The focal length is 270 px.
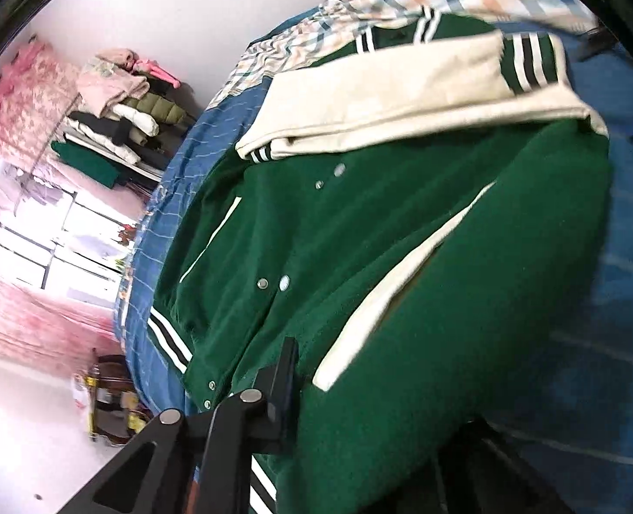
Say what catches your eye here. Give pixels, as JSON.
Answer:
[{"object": "blue striped bed cover", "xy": [625, 283]}]

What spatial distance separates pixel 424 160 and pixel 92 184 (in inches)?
66.91

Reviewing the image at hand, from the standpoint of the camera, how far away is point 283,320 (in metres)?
0.235

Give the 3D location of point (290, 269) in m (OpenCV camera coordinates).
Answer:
(-0.025, 0.012, 0.253)

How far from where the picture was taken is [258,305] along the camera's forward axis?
261 mm

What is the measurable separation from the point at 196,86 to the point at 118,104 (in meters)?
0.519

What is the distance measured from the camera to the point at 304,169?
316mm

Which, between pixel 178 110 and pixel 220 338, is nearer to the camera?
pixel 220 338

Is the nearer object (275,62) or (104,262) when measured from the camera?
(275,62)

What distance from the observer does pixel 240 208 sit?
371 mm

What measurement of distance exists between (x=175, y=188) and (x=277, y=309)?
60.9 cm

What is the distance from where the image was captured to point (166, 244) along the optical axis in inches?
20.86

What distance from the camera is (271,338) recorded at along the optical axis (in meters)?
0.237

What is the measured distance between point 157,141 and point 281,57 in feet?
3.760

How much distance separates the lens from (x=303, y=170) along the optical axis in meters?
0.317

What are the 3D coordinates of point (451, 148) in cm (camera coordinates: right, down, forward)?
(12.1, -10.0, 20.7)

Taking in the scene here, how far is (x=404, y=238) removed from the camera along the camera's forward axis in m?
0.195

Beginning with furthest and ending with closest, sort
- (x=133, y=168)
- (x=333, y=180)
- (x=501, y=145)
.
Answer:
(x=133, y=168) → (x=333, y=180) → (x=501, y=145)
